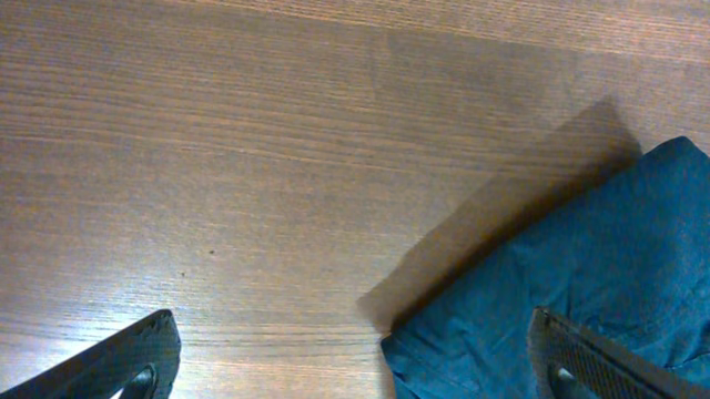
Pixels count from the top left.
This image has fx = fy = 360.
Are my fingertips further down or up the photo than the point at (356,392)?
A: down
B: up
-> B
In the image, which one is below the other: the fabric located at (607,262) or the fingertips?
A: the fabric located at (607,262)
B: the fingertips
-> B
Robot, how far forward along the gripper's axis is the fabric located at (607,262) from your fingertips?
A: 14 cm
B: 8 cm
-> A
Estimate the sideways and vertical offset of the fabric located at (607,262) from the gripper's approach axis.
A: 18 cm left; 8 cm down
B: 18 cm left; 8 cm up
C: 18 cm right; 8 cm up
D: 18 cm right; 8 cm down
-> D
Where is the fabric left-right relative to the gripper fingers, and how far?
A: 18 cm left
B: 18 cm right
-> B
